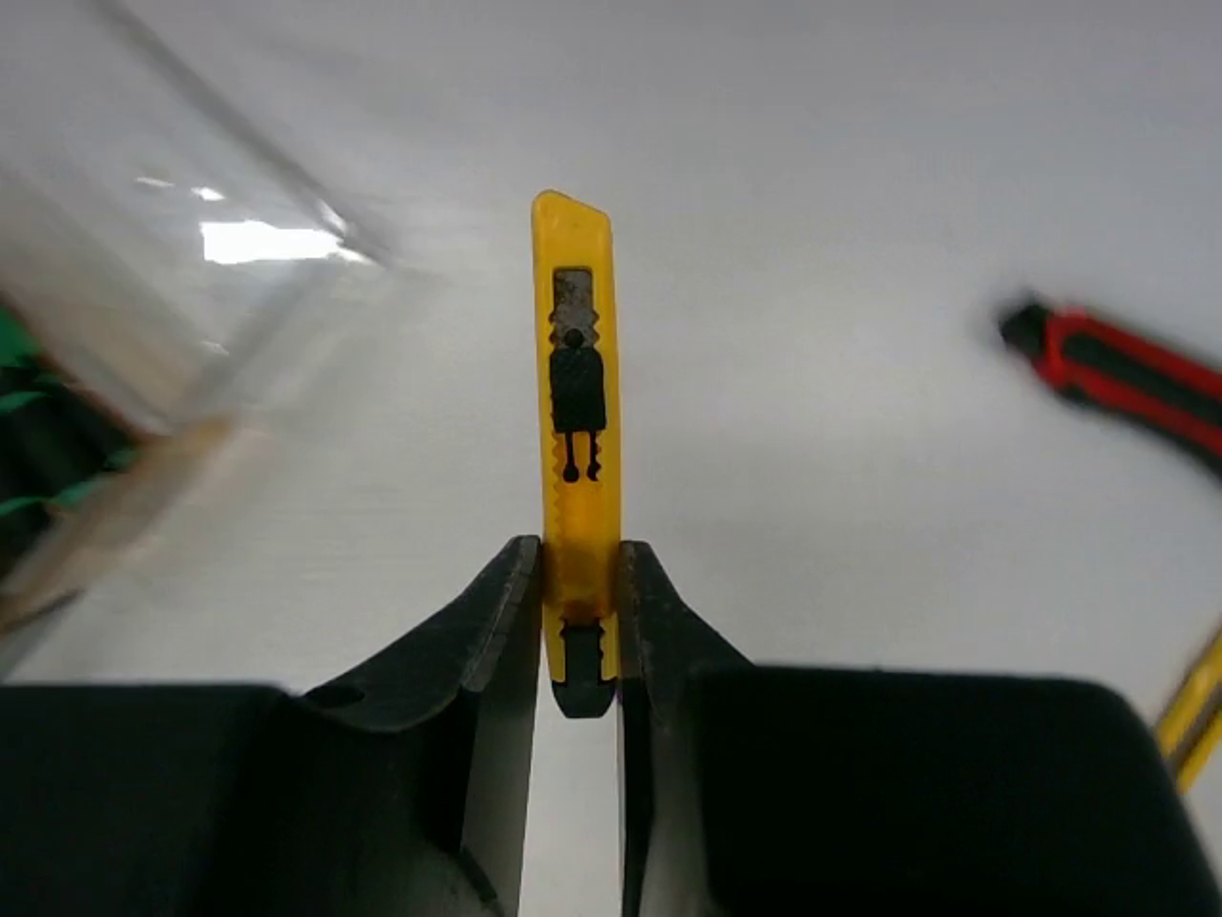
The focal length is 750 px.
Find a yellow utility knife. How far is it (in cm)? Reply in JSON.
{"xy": [575, 276], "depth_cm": 12.6}
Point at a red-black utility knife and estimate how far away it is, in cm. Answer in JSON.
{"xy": [1110, 367], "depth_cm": 25.5}
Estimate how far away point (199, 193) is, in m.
0.245
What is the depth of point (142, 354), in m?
0.252
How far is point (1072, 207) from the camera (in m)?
0.258
